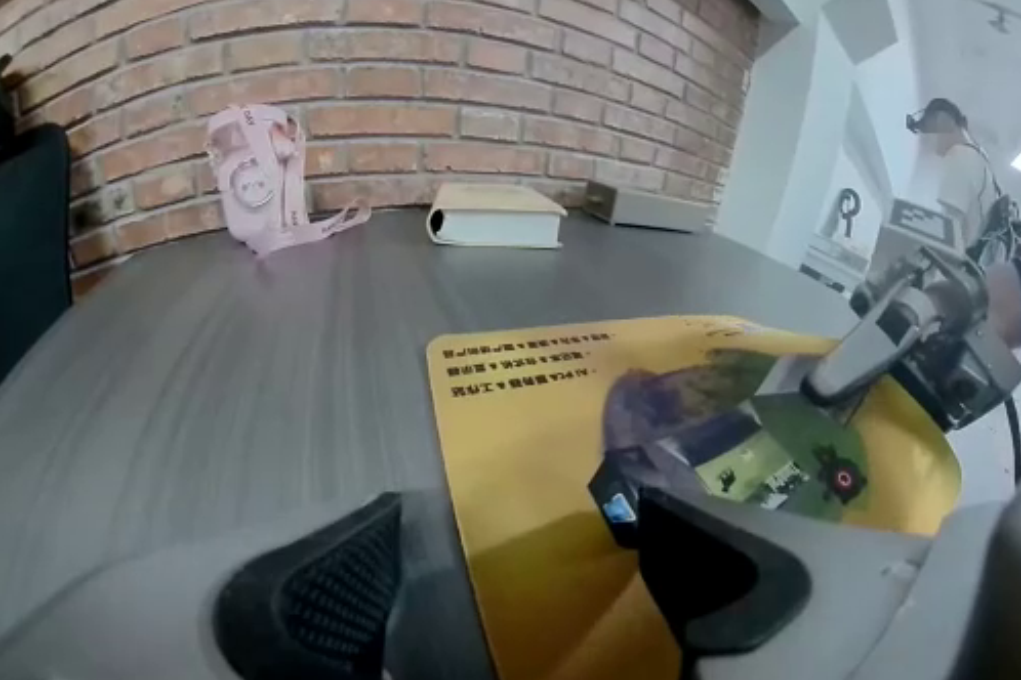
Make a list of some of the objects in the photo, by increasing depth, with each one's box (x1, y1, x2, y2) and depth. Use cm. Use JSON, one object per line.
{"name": "white book", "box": [426, 182, 566, 248], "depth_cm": 33.3}
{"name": "gray box", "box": [584, 180, 716, 233], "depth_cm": 52.1}

